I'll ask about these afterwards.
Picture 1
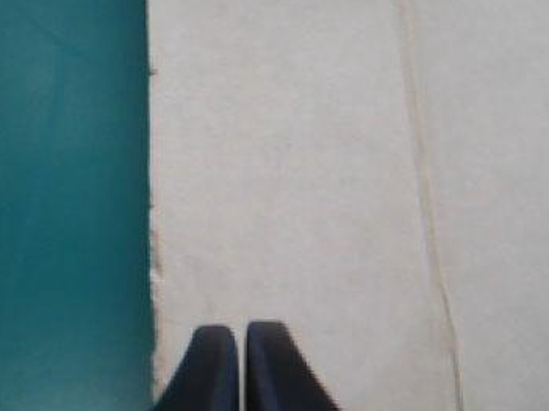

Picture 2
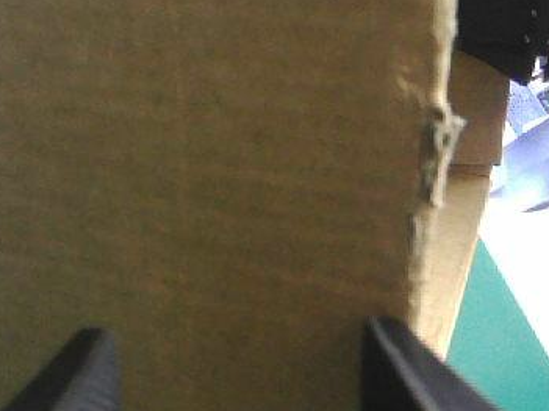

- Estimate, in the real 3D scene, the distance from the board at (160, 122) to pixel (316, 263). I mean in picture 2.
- 1.3 inches
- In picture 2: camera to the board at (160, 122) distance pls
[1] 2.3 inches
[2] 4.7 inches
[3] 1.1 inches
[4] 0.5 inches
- [2] 4.7 inches
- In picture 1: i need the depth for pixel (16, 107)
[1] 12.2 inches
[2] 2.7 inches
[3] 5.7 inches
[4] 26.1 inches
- [1] 12.2 inches
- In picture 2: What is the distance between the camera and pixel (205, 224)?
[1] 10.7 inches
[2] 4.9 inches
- [2] 4.9 inches
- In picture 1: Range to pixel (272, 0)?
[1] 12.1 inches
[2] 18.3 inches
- [1] 12.1 inches
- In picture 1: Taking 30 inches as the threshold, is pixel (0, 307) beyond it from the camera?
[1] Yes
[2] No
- [2] No
